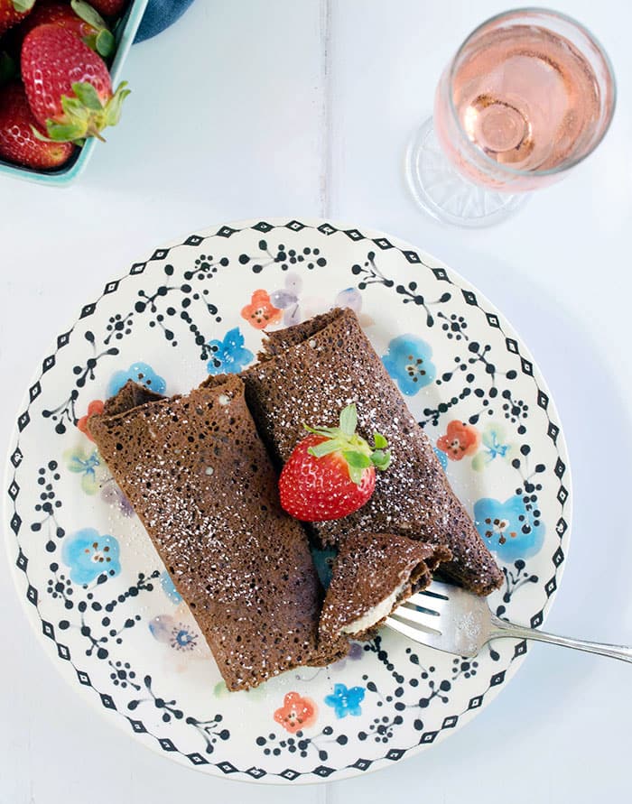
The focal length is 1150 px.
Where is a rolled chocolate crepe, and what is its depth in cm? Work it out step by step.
Position in the image: (218, 525)
Edges: (134, 384), (293, 666)
Apparent size = sqrt((293 - 134)^2 + (666 - 384)^2) = 324 px
Real size ≈ 14.5 cm
Distance from the camera = focal length * real size / apparent size = 1150 * 14.5 / 324 = 51.5 cm
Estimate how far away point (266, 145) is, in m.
0.56
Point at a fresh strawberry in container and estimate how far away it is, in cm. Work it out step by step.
Position in the image: (69, 86)
Edges: (33, 30), (102, 139)
Apparent size = sqrt((102 - 33)^2 + (139 - 30)^2) = 129 px
Real size ≈ 5.1 cm
Distance from the camera = focal length * real size / apparent size = 1150 * 5.1 / 129 = 45.5 cm
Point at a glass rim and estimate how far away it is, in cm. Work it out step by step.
Position in the image: (581, 31)
Edges: (516, 175), (547, 9)
Apparent size = sqrt((547 - 516)^2 + (175 - 9)^2) = 169 px
Real size ≈ 7.2 cm
Distance from the camera = focal length * real size / apparent size = 1150 * 7.2 / 169 = 49.0 cm
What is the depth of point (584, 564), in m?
0.57
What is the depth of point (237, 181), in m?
0.56
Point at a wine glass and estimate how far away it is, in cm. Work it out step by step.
Position in the image: (511, 116)
Edges: (430, 212), (583, 28)
Apparent size = sqrt((583 - 430)^2 + (212 - 28)^2) = 239 px
Real size ≈ 10.8 cm
Distance from the camera = focal length * real size / apparent size = 1150 * 10.8 / 239 = 52.0 cm
